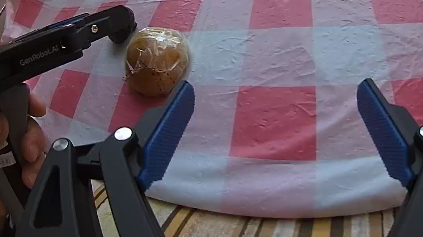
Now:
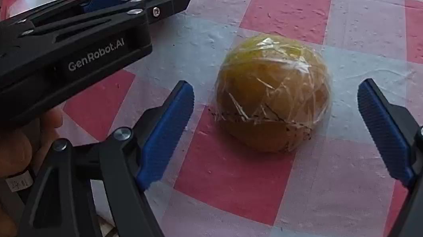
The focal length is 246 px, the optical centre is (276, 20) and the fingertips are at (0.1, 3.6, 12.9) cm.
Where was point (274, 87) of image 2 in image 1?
[143, 50]
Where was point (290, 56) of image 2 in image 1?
[155, 34]
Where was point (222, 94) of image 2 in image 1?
[125, 64]
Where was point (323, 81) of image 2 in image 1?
[174, 46]
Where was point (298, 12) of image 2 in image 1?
[178, 15]
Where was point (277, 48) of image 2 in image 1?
[148, 32]
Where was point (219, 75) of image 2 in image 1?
[125, 54]
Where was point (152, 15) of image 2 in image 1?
[91, 31]
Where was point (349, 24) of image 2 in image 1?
[209, 15]
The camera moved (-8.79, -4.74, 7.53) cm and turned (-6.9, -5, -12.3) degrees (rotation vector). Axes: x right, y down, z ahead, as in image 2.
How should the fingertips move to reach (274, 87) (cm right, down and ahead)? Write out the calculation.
Same point in image 1: (143, 50)
Lens distortion: too large to triangulate
Depth ≈ 10.4 cm
Right of the camera = (x - centre x) * depth / focal length = (274 - 276) * 10.4 / 246 = -0.1 cm
Down from the camera = (y - centre y) * depth / focal length = (87 - 20) * 10.4 / 246 = 2.8 cm
From the fingertips = (right, down, depth) - fingertips = (-0.1, 2.8, 10.4) - (0.1, 3.6, 12.9) = (-0.2, -0.8, -2.5) cm
Between the fingers? maybe
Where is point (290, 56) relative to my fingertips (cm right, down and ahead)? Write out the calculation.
Same point in image 1: (155, 34)
Lens distortion: too large to triangulate
Depth ≈ 11.4 cm
Right of the camera = (x - centre x) * depth / focal length = (290 - 276) * 11.4 / 246 = 0.6 cm
Down from the camera = (y - centre y) * depth / focal length = (56 - 20) * 11.4 / 246 = 1.7 cm
From the fingertips = (right, down, depth) - fingertips = (0.6, 1.7, 11.4) - (0.1, 3.6, 12.9) = (0.5, -1.9, -1.5) cm
Between the fingers? no
